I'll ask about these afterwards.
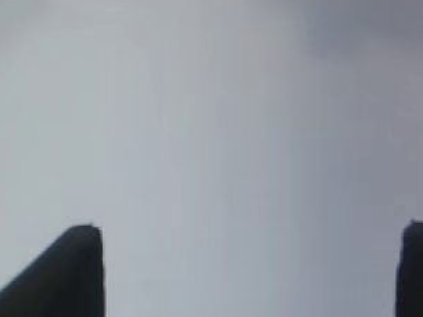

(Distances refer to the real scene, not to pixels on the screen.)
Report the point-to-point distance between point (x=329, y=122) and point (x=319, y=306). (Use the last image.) 84 mm
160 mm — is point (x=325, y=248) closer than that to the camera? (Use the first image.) no
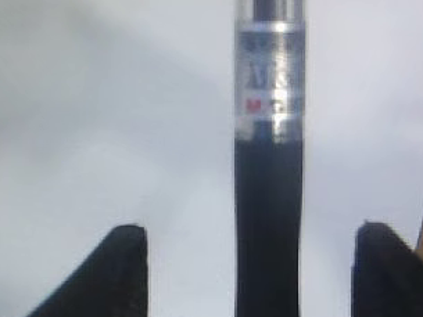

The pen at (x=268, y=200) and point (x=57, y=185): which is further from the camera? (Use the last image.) point (x=57, y=185)
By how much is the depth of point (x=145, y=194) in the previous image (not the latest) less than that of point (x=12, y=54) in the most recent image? 105 mm
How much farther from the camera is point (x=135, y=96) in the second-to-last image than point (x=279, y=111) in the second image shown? 204 mm
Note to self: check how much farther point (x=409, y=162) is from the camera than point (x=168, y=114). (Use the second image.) 67 mm
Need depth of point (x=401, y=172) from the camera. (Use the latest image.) 499 mm
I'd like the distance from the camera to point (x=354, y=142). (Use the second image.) 491 mm
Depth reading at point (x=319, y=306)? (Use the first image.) 316 mm
